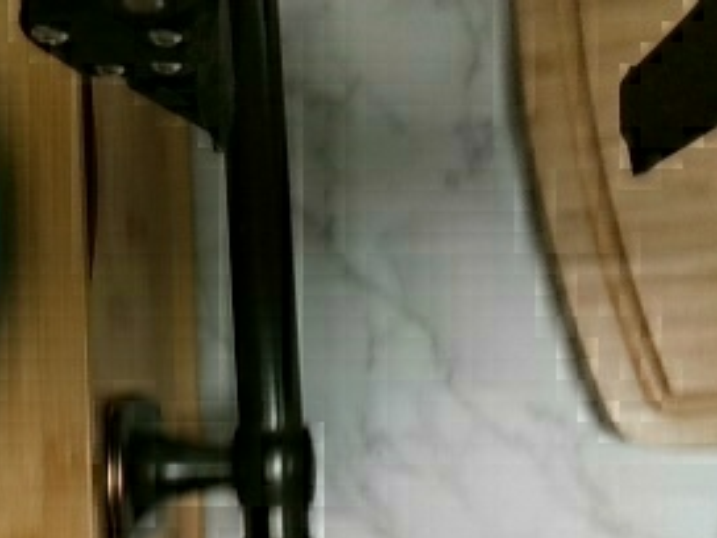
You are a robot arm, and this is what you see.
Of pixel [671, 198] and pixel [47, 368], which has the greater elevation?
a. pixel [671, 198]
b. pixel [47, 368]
b.
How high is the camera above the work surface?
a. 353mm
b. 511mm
a.
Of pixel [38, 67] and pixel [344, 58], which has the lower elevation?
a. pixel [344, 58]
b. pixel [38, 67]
a.
